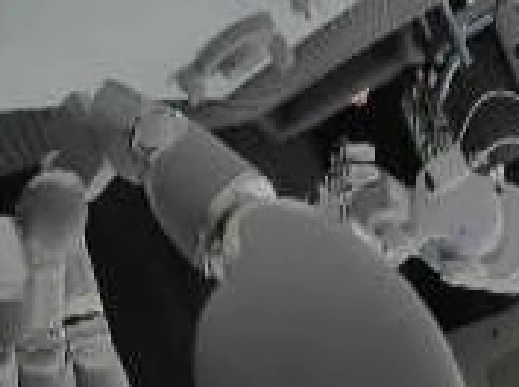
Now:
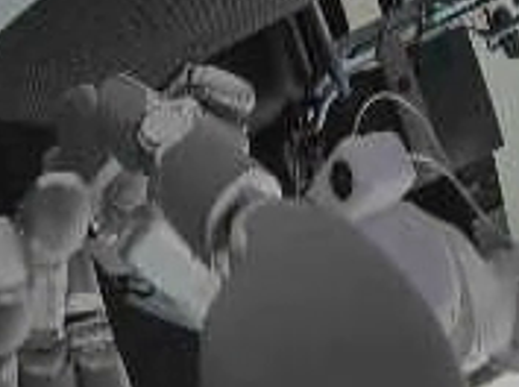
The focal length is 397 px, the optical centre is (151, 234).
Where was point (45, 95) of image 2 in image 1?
[235, 107]
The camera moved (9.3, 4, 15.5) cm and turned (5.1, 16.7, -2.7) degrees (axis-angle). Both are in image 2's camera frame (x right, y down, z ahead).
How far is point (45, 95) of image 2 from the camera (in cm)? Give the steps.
Same point in image 1: (235, 107)
Lens distortion: too large to triangulate
Estimated depth ≈ 49.2 cm
